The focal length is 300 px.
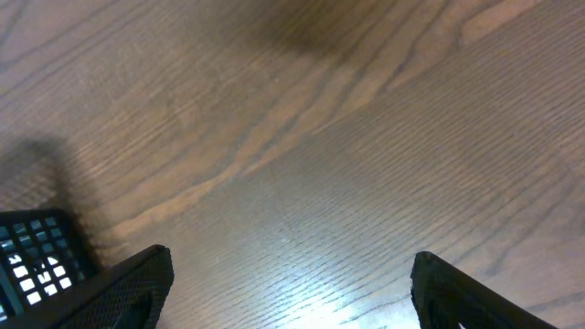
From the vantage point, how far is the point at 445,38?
24.8 centimetres

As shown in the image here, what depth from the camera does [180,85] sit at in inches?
11.30

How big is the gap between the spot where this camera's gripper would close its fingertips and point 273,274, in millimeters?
197

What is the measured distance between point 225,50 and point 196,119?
0.071m

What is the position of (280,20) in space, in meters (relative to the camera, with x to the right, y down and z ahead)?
(-0.009, -0.130, 0.270)

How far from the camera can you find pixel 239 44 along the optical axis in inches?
10.88

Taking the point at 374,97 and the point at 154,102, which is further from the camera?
the point at 154,102

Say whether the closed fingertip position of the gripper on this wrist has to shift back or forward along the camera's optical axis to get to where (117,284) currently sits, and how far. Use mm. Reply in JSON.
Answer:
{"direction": "back", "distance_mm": 24}

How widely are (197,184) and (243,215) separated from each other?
5.4 centimetres

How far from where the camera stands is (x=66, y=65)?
30.6 centimetres

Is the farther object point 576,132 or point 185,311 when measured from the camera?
point 185,311

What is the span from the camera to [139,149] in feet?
0.972

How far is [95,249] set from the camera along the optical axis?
308mm

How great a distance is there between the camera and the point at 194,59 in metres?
0.284

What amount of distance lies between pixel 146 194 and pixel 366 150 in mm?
219

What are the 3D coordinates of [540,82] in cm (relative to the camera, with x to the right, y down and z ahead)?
(20.3, -6.5, 23.8)

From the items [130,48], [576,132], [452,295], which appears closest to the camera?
[452,295]

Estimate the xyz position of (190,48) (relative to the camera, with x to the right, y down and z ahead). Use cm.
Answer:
(-9.5, -11.0, 28.4)

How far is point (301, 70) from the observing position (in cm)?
26.8

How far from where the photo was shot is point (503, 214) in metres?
0.245

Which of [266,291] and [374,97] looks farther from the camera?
[266,291]

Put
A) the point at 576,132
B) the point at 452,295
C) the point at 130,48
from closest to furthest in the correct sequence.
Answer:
1. the point at 452,295
2. the point at 576,132
3. the point at 130,48

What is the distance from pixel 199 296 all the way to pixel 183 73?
0.719 ft

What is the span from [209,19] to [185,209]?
7.25 inches

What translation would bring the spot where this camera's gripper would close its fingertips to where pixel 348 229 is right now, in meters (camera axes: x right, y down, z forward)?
(0.053, 0.025, 0.171)

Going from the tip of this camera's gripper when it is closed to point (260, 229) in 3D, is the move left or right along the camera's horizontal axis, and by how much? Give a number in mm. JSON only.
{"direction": "left", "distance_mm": 27}

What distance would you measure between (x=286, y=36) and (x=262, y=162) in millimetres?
117
